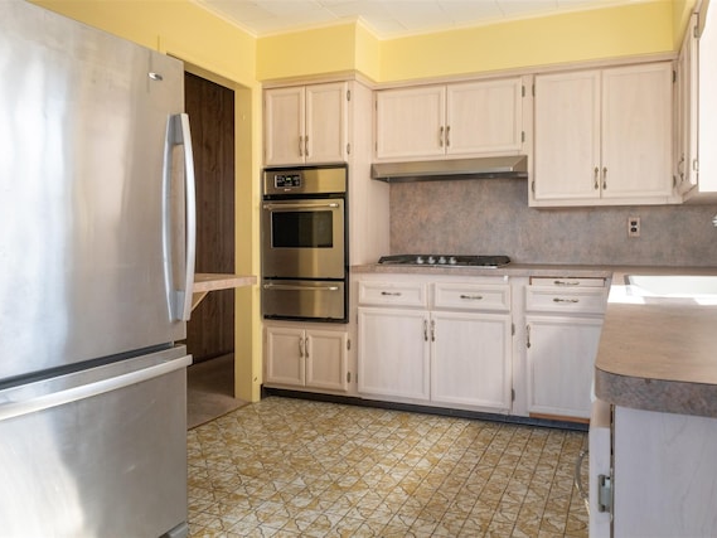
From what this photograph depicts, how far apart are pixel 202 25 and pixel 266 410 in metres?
2.35

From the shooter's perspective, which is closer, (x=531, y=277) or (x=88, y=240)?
(x=88, y=240)

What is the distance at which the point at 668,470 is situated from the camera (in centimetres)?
75

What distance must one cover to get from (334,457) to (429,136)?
6.90 ft

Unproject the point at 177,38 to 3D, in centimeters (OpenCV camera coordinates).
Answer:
(-99, -126, 326)

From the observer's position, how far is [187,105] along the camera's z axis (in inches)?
205

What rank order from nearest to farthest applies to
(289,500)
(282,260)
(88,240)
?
1. (88,240)
2. (289,500)
3. (282,260)

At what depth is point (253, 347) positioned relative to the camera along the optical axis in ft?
13.2

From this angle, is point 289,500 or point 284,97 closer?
point 289,500

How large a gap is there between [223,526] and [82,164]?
139 cm

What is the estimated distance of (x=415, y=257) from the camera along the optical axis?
4.07 meters

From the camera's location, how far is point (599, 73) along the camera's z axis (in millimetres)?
3462

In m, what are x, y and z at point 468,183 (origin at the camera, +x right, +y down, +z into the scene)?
(0.76, -0.59, 4.11)

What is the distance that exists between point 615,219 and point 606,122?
65 centimetres

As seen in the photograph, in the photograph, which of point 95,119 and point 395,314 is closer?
point 95,119

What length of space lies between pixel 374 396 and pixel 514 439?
3.14ft

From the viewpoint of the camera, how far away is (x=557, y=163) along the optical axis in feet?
11.6

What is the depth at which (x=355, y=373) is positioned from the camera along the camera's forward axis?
12.6ft

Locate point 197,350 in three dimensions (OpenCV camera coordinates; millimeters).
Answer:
(-1435, 730, 5317)

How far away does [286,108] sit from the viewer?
398 cm

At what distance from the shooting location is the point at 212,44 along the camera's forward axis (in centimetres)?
354

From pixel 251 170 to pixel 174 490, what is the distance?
235cm

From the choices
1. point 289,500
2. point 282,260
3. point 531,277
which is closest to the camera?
point 289,500
